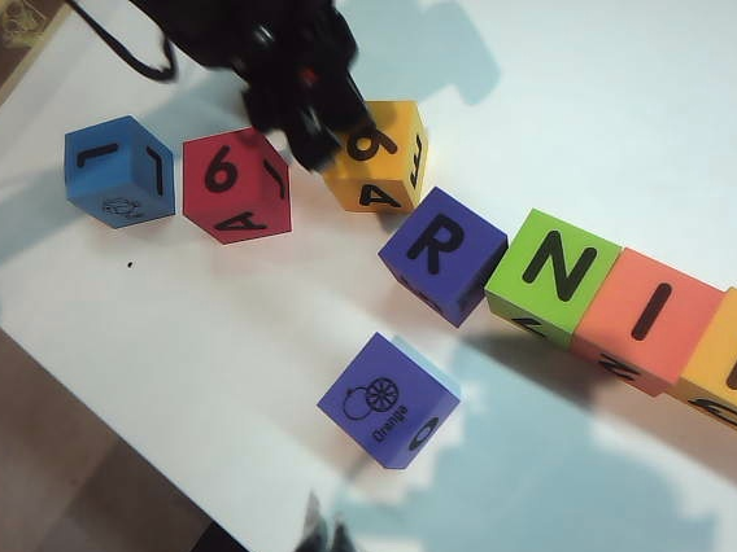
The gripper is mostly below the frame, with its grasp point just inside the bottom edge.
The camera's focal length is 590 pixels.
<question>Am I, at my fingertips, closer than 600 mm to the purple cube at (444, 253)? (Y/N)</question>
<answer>Y</answer>
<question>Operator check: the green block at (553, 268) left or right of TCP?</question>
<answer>right</answer>
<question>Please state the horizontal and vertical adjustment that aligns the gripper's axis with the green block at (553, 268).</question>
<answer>right 9.3 cm, down 6.2 cm</answer>
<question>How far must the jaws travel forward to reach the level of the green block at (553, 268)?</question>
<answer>around 21.4 cm</answer>
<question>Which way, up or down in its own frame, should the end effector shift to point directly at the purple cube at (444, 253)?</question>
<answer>down</answer>
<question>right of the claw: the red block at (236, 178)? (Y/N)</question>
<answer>N</answer>
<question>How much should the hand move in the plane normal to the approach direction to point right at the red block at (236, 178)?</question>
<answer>left 9.0 cm, down 4.2 cm</answer>
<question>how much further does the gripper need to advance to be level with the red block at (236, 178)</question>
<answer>around 29.5 cm</answer>
